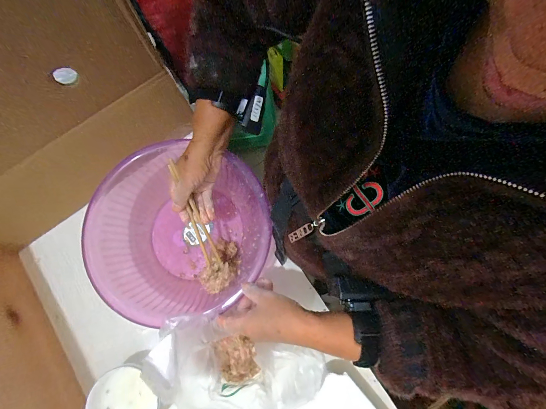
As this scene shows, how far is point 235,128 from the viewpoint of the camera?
1.272 feet

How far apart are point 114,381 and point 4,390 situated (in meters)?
0.147

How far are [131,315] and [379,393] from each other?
1.543ft

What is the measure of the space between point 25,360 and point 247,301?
40.1cm

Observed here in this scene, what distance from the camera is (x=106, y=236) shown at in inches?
17.20

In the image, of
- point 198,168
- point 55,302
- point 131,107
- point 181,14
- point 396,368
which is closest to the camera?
point 396,368

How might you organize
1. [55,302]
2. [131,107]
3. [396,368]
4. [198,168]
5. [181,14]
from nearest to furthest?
1. [396,368]
2. [198,168]
3. [131,107]
4. [55,302]
5. [181,14]

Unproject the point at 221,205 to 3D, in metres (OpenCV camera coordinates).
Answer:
(-0.111, 0.002, 0.533)

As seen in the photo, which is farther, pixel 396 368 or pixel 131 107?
pixel 131 107

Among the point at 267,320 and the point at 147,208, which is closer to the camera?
the point at 267,320

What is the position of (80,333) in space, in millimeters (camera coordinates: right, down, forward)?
(-376, 253, 485)

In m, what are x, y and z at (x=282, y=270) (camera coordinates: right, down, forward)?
(0.020, 0.135, 0.511)

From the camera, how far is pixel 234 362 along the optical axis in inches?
16.86

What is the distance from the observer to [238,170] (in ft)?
1.448

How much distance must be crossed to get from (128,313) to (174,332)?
0.454 ft

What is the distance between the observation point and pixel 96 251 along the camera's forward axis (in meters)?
0.413

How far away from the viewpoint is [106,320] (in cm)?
50.0

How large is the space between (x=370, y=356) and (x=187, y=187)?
0.338 m

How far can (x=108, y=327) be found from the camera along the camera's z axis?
0.495 meters

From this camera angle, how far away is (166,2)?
2.272 ft

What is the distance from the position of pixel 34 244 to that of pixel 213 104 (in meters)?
0.479

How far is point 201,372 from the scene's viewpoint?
1.285 ft

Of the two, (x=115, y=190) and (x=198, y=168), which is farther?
(x=115, y=190)
